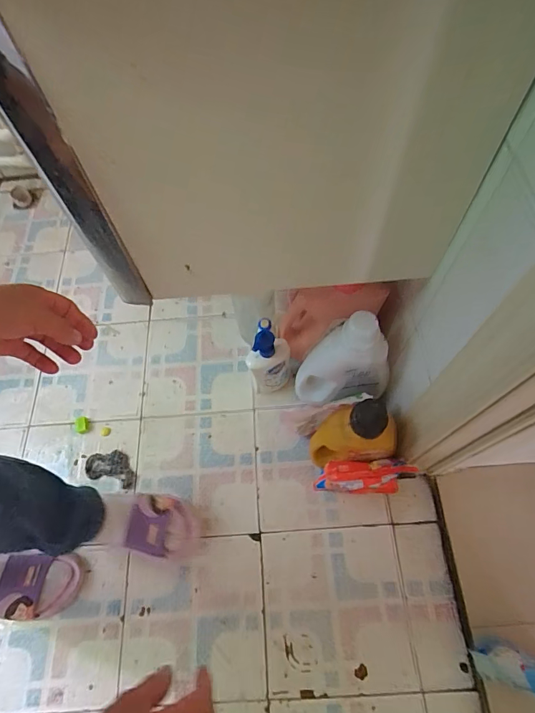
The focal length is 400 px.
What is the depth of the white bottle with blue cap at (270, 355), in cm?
79.3
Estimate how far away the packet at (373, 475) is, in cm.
73.1
